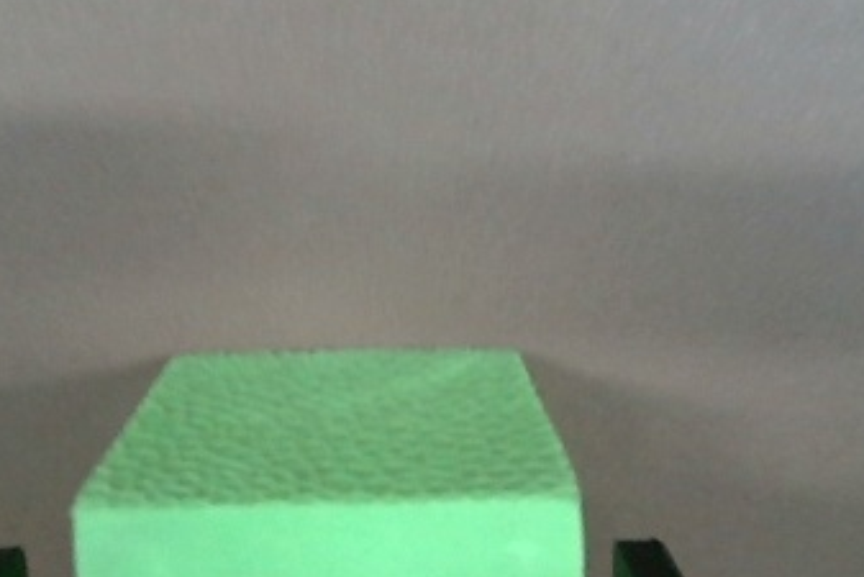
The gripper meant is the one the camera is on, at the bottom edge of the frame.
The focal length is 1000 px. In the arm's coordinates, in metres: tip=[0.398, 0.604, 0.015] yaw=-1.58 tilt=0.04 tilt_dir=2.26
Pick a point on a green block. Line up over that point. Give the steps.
Green block: at (329, 562)
Where the gripper would land: (325, 557)
Error right in the image ≈ 0.005 m
Error up in the image ≈ 0.025 m
Image right, in the arm's axes = (cos(yaw), sin(yaw)) = (cos(-1.58), sin(-1.58)) = (-0.009, -1.000)
Image up, in the arm's axes = (-sin(yaw), cos(yaw)) = (1.000, -0.009)
Move = error right · image right + error up · image up = 0.005 · (-0.009, -1.000) + 0.025 · (1.000, -0.009) = (0.025, -0.005) m
Target = tip + move = (0.398, 0.604) + (0.025, -0.005) = (0.423, 0.599) m
Length of the move = √(0.025² + (-0.005)²) = 0.025 m
Lined up to begin with (within 0.02 m)? 0.025 ≥ 0.02, so no
